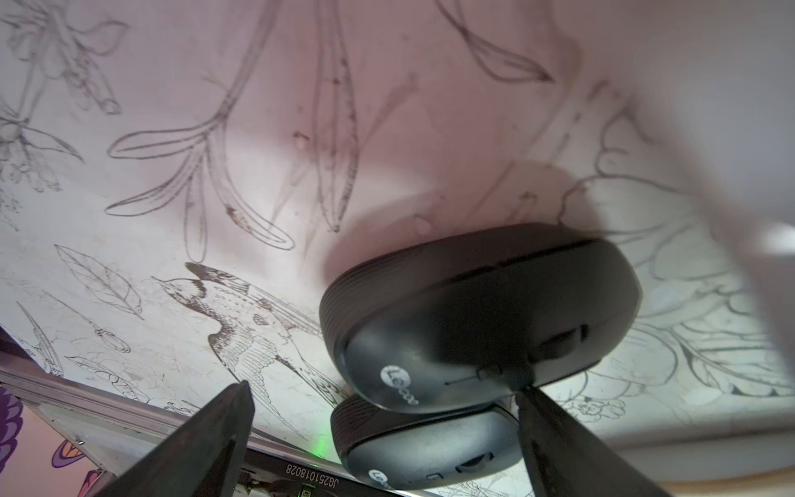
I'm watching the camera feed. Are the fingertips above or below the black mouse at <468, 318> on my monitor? Below
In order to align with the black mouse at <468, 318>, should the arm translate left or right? Right
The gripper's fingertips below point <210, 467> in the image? No
